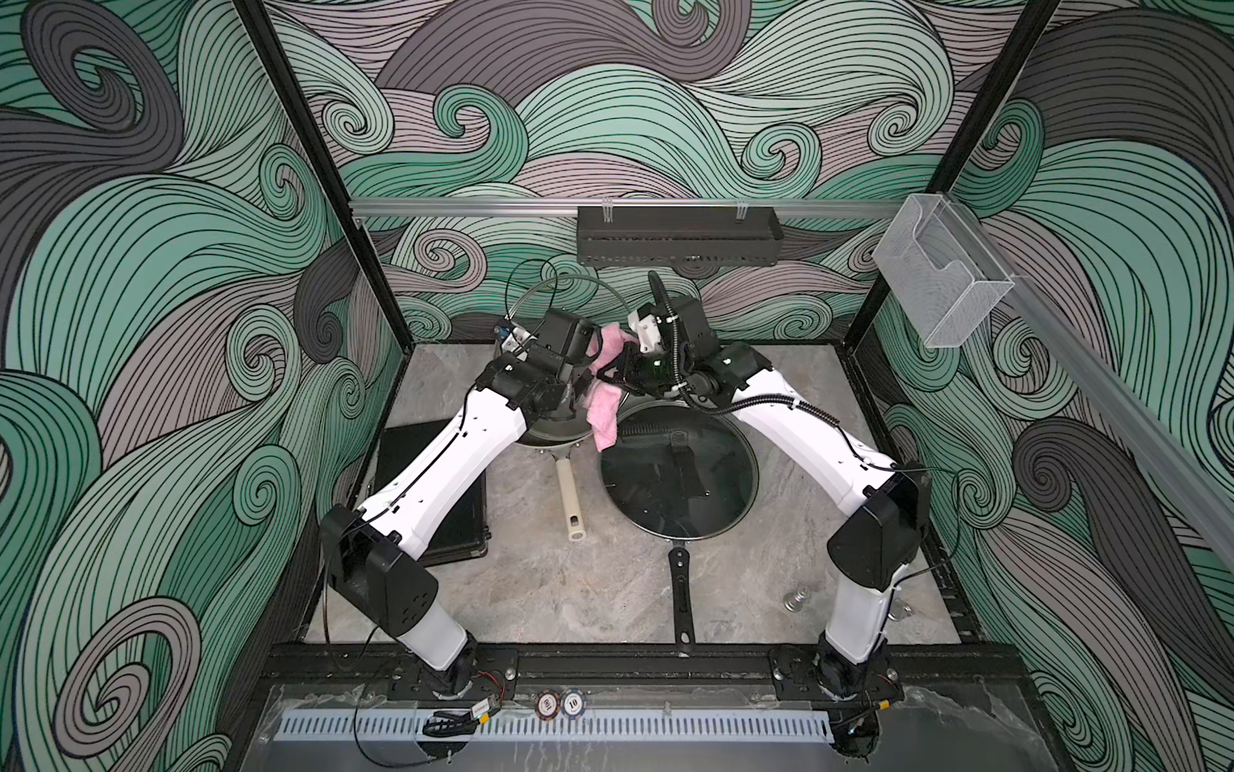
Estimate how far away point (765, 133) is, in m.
0.876
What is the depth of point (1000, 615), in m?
0.810
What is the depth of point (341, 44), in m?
0.768
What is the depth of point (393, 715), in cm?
71.6
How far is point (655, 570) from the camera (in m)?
0.861
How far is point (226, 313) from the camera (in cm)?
69.5
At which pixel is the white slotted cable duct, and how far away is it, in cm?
(294, 727), 71.1 cm
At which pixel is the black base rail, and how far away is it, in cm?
(884, 669), 74.9 cm
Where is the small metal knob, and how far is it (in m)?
(792, 601), 0.804 m
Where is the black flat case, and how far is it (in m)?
(462, 523), 0.494 m
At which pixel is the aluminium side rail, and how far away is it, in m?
(1207, 492), 0.515 m
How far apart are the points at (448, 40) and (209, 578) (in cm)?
89.8
